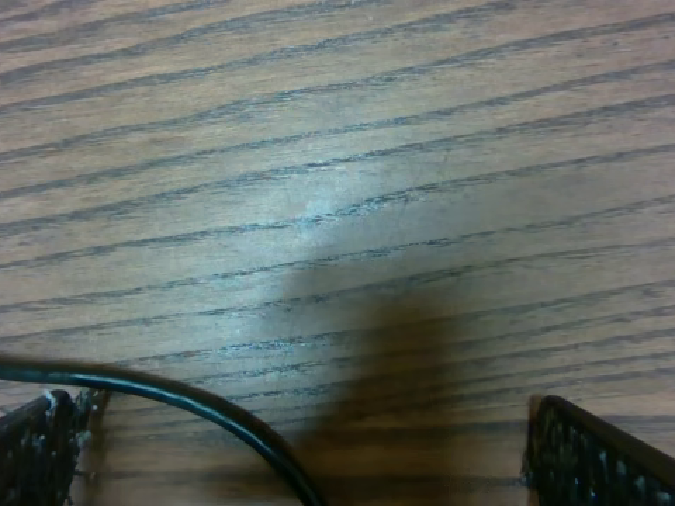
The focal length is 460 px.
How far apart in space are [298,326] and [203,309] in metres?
0.022

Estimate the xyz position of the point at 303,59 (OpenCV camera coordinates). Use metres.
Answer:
(-0.008, -0.046, 0.109)

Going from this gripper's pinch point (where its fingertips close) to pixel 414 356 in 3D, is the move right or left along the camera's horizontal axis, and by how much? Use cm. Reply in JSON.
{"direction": "right", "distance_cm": 2.2}

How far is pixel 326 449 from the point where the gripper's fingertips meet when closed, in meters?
0.011

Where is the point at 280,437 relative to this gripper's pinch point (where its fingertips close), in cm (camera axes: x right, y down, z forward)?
(-0.7, 0.7, 0.6)

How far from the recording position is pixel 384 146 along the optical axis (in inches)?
4.21

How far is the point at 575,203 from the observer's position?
105mm

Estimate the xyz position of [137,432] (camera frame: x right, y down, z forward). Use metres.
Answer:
(-0.046, 0.041, 0.101)

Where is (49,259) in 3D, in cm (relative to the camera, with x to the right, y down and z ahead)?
(-6.9, 0.2, 10.5)

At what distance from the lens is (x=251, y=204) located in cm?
10.6

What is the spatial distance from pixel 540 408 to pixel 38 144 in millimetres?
129

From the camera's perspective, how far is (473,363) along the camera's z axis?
0.336ft

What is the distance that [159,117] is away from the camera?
0.355ft

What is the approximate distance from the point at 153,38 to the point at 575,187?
106 mm

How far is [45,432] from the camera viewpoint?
8.1 centimetres

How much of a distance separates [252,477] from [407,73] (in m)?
0.099

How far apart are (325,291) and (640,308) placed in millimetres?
69

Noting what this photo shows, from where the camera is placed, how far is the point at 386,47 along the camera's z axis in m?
0.109

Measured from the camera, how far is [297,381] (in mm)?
102

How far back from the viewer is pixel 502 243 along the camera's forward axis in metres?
0.105

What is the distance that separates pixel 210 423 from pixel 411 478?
0.151ft
